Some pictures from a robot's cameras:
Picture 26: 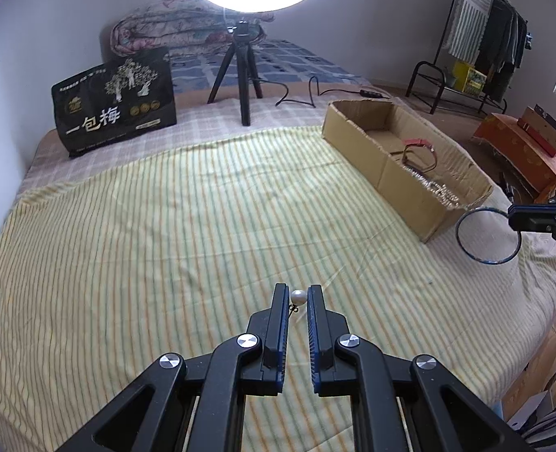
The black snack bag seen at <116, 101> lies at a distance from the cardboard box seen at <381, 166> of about 443 mm.
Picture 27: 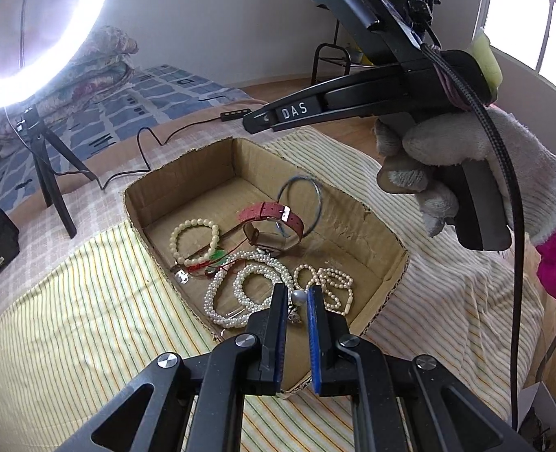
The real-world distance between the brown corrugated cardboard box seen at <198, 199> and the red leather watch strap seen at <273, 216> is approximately 134 mm.
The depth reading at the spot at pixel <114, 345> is 184 mm.
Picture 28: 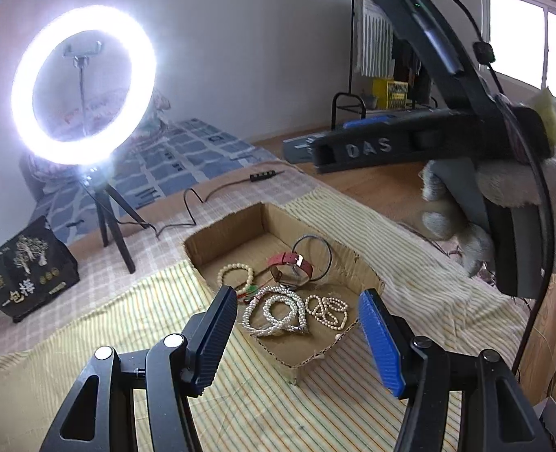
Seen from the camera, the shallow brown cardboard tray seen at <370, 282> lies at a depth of 315 mm.
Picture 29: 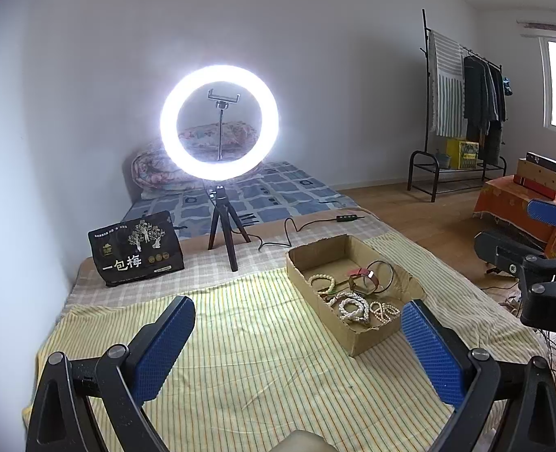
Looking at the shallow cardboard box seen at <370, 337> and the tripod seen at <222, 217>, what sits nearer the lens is the shallow cardboard box.
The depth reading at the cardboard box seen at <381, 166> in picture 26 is 297 mm.
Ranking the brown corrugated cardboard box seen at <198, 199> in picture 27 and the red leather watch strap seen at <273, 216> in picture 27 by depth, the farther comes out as the brown corrugated cardboard box.
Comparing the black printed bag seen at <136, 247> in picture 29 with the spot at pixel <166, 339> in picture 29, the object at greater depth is the black printed bag seen at <136, 247> in picture 29.
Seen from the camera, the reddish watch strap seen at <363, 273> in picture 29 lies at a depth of 442 mm.
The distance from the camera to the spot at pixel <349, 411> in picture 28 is 215 mm.
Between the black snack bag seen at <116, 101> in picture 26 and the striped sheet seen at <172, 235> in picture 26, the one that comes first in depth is the striped sheet.
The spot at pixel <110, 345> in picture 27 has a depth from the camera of 183 mm.
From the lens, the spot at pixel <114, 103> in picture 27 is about 701 mm away.
